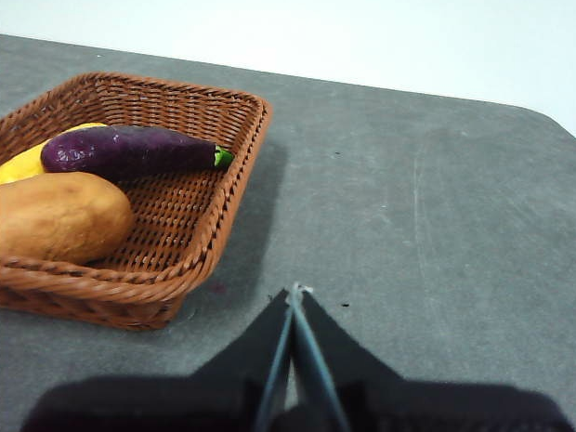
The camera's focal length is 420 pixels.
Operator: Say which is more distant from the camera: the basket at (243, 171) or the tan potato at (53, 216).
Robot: the basket
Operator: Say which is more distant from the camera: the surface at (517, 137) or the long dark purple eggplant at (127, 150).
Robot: the surface at (517, 137)
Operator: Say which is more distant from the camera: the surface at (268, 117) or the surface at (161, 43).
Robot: the surface at (161, 43)
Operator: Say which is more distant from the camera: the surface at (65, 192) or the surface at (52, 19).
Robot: the surface at (52, 19)
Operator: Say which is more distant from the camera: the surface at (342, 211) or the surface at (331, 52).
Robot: the surface at (331, 52)
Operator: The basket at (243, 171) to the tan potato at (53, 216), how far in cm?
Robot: 11.9 centimetres
